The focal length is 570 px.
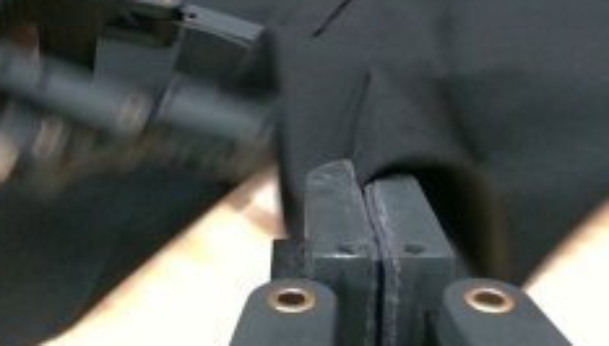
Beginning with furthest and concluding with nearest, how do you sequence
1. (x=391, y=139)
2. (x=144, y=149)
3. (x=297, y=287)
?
1. (x=144, y=149)
2. (x=391, y=139)
3. (x=297, y=287)

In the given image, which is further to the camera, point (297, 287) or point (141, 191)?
point (141, 191)

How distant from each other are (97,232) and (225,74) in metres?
0.09

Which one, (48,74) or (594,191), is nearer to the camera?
(48,74)

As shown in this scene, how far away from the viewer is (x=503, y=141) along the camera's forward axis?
0.20 meters

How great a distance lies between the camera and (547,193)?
0.19 metres

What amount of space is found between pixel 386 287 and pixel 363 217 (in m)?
0.01

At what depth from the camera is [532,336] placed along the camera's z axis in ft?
0.20

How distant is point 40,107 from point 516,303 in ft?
0.43

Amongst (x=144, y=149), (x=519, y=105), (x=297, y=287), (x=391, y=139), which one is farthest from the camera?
(x=519, y=105)

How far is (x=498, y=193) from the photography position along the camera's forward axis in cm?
19.0

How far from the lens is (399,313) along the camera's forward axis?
7.7 cm

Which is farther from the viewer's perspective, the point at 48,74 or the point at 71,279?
the point at 71,279

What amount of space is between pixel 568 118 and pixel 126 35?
157mm

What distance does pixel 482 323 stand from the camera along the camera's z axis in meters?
0.07

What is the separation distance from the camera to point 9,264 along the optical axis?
0.787 feet

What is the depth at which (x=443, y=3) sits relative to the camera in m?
0.26

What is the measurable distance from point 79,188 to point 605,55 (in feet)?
0.74

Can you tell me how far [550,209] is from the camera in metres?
0.18

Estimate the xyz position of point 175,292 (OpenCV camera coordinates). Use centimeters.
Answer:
(-4.8, 4.5, 21.2)

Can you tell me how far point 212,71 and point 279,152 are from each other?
0.05 m

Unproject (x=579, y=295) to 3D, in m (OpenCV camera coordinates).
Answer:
(0.084, 0.037, 0.172)

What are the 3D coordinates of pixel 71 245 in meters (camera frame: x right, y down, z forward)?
(-0.098, 0.031, 0.238)
